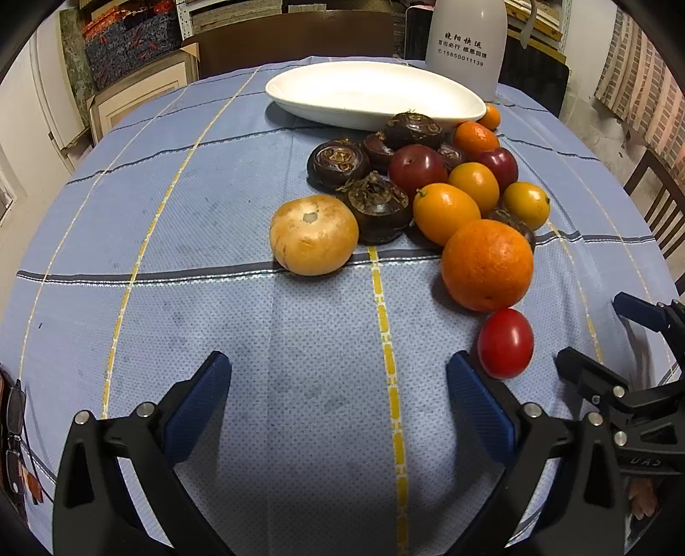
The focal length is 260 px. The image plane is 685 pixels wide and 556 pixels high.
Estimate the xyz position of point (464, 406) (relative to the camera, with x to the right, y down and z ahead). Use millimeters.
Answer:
(51, 50, 89)

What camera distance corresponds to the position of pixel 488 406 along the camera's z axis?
0.07 meters

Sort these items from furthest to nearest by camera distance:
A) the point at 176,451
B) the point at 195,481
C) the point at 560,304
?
the point at 560,304 > the point at 195,481 > the point at 176,451

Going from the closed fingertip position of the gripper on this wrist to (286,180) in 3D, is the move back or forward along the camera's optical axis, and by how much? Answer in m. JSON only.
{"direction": "forward", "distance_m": 0.050}

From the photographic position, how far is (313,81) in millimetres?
287

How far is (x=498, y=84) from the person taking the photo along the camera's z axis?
0.40m

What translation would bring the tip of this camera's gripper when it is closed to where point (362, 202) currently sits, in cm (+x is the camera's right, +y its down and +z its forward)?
(1.3, -7.7, 0.5)

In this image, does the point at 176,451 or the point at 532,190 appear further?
the point at 532,190

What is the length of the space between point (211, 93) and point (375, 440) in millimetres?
525

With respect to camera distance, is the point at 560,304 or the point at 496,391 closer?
the point at 496,391

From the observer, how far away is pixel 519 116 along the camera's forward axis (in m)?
0.31

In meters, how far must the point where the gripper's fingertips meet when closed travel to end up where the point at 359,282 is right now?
0.04

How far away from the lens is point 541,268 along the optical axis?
0.461ft

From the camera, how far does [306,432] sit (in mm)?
97

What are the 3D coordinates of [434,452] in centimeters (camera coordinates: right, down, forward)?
(4.1, 7.2, 8.9)

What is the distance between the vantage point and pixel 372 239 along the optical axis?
0.14 m

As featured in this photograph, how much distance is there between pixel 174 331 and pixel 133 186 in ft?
0.62

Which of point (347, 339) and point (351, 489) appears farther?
point (347, 339)

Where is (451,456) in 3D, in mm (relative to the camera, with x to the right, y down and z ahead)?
(49, 76, 88)

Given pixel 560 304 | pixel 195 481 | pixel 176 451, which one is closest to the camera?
pixel 176 451

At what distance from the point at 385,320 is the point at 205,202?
152mm

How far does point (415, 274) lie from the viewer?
0.456 ft

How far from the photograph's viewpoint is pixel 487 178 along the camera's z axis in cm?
13.9

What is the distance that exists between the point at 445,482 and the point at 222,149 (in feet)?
0.98

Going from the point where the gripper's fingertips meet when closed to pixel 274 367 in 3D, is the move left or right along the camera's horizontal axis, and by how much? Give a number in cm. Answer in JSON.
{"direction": "left", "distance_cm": 2.9}

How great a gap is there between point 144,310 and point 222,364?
7.3 cm

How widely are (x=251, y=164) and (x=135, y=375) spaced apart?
177 mm
